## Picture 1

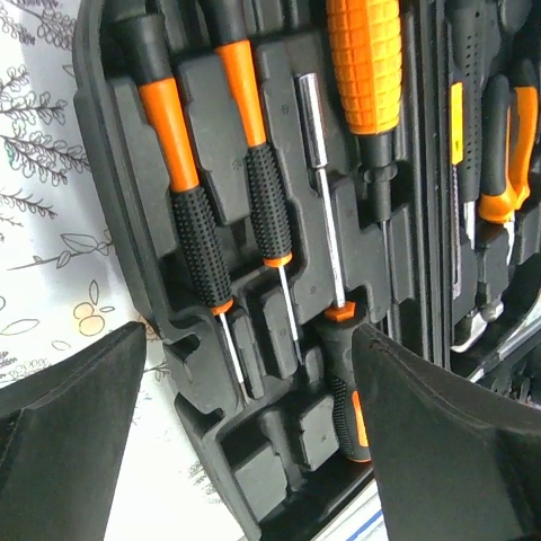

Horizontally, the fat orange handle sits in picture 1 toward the right.
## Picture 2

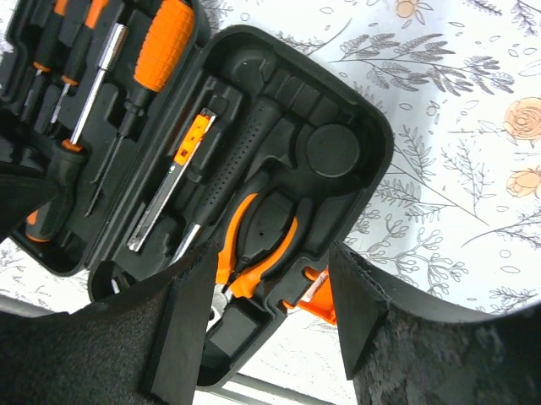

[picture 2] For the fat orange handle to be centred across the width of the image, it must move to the right.
